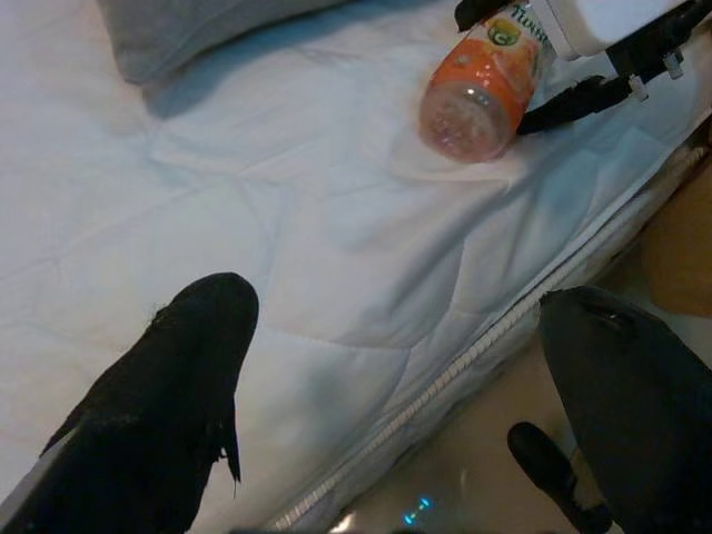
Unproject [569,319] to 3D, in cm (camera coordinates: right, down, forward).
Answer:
(4.2, 1.0, 9.0)

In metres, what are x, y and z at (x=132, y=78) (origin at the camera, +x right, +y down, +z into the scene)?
(-0.130, -0.109, 0.260)

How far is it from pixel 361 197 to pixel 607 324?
0.615ft

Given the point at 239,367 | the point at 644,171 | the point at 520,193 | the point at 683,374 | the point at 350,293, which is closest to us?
the point at 683,374

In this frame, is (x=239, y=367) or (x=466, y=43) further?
(x=466, y=43)

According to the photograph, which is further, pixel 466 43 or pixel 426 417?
pixel 426 417

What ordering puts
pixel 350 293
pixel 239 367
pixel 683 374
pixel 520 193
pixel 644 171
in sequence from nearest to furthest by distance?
pixel 683 374, pixel 239 367, pixel 350 293, pixel 520 193, pixel 644 171

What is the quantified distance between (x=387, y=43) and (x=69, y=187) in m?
0.22

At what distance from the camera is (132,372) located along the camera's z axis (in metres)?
0.07

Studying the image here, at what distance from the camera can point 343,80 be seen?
0.951 ft

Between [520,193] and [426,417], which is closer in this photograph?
[520,193]

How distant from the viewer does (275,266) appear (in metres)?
0.24

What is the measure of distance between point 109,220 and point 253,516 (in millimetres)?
177

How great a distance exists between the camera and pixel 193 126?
11.02 inches

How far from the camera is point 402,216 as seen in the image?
0.817ft

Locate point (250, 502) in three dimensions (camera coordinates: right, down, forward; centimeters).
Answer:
(-5.4, 11.7, 22.5)

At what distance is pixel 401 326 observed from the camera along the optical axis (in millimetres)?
246

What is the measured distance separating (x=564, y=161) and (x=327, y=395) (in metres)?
0.20

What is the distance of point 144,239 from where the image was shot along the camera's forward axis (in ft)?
0.81

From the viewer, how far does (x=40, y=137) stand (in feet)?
0.93

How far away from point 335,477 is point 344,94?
240 millimetres

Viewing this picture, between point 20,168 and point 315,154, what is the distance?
0.18 m

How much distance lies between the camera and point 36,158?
0.902 feet
